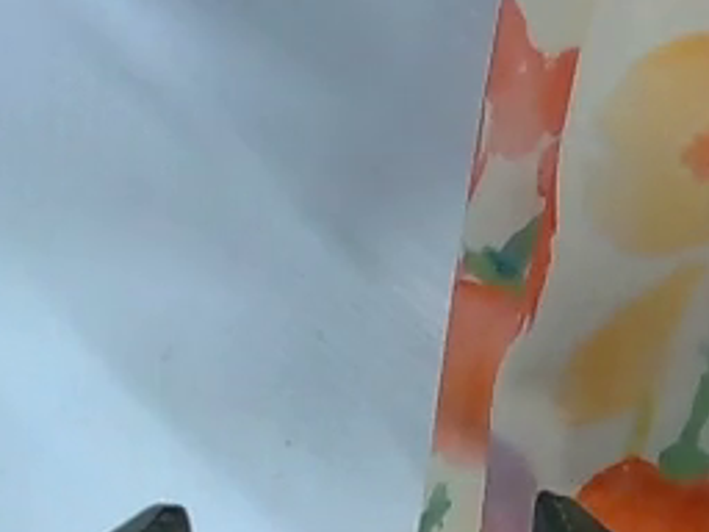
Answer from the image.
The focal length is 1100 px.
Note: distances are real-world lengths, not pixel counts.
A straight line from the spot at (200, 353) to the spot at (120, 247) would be 1 in long.
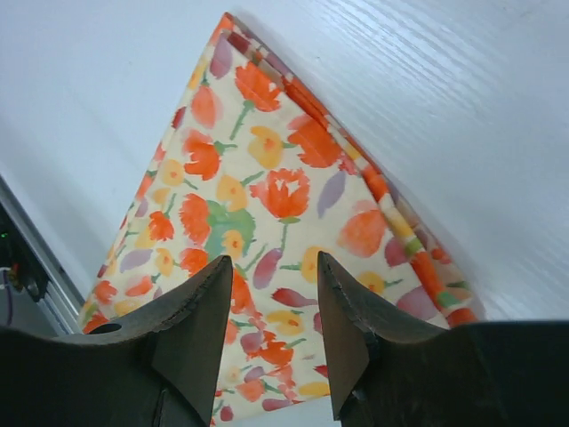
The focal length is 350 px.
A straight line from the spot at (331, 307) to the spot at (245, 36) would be 8 in long.
